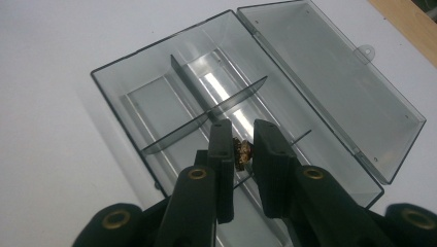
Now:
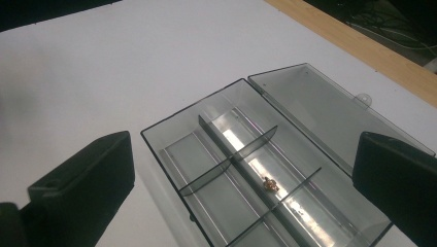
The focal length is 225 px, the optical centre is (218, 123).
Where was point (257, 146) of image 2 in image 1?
[240, 99]
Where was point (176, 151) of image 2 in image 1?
[142, 99]
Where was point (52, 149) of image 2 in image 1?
out of view
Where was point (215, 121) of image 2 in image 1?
[192, 64]
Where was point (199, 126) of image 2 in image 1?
[171, 68]
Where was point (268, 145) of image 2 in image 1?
[253, 98]
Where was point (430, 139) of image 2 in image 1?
[424, 103]
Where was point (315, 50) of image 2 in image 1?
out of view
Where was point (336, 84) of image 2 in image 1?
[339, 31]
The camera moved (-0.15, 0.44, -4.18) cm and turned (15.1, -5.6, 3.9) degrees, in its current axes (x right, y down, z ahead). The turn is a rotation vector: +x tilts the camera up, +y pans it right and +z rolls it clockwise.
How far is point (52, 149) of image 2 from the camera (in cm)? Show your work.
Match in image 1: out of view, so can't triangulate
Estimated depth: about 24.4 cm
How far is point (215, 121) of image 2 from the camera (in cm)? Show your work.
Match in image 1: (192, 64)
Lens distortion: small
Corrected for the turn = (192, 64) rotated by (-15.1, 5.6, -3.9) degrees = (213, 126)
Shift in y = 126 - 121 = 5 px, too small to triangulate
Estimated depth: about 26.4 cm
